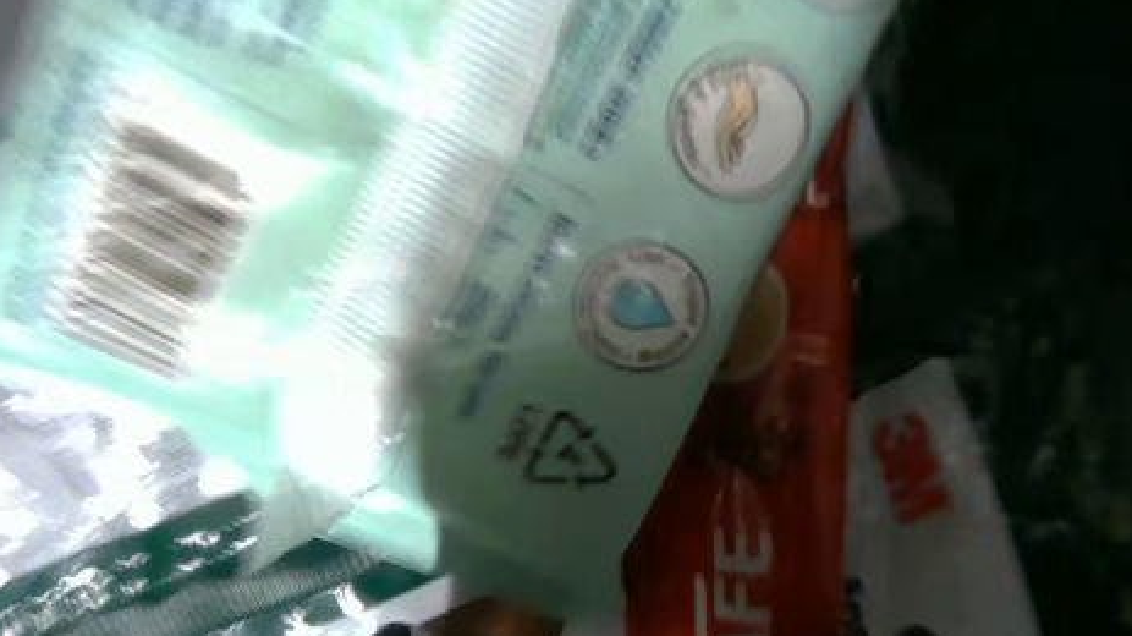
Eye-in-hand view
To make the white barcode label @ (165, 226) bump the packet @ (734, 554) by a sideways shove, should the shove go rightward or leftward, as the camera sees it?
rightward
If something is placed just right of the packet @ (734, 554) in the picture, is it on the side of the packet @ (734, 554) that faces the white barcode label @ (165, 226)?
no
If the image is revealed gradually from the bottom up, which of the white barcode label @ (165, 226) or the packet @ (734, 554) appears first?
the packet
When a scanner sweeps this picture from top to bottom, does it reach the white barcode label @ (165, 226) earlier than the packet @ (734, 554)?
yes
